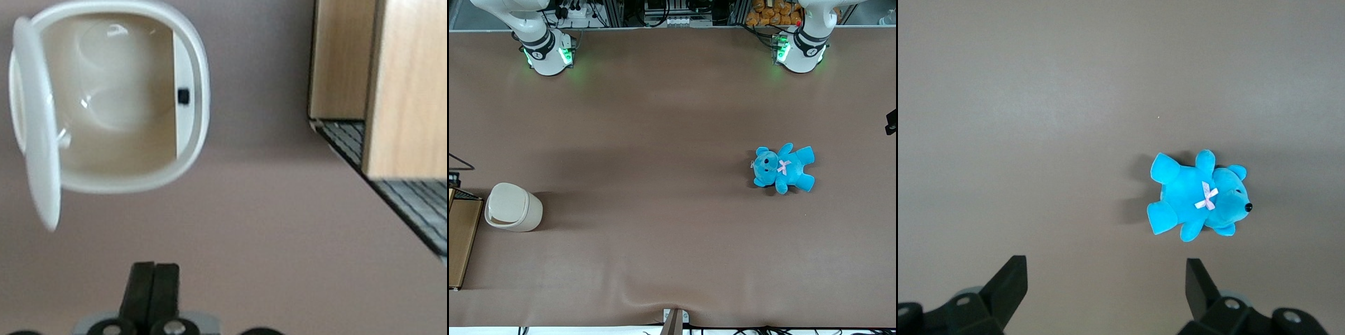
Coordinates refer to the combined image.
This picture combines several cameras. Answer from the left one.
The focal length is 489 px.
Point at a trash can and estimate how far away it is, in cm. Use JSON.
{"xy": [116, 104], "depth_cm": 46.0}
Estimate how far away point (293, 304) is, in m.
0.52
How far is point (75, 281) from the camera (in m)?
0.51
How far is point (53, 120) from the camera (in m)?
0.27
